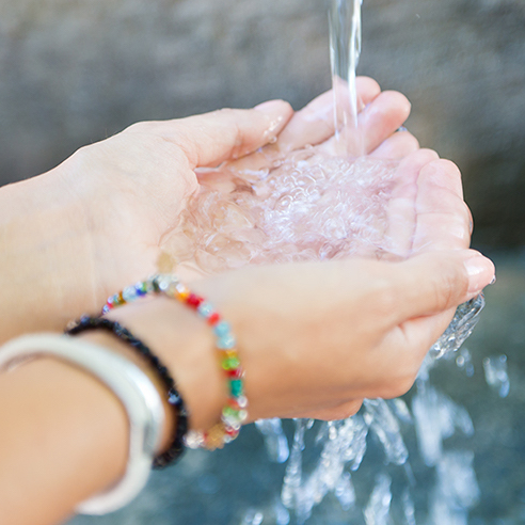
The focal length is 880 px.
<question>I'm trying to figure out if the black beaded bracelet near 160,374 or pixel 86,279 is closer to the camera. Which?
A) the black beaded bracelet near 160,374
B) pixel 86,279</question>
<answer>A</answer>
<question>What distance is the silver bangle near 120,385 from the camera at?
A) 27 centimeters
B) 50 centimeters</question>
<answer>A</answer>
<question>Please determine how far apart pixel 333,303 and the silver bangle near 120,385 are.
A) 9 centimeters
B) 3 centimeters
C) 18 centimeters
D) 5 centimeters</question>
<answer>A</answer>
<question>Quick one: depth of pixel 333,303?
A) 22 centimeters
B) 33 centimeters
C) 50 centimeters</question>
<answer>B</answer>
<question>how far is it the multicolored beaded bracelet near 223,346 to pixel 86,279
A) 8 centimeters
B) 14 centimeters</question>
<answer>B</answer>
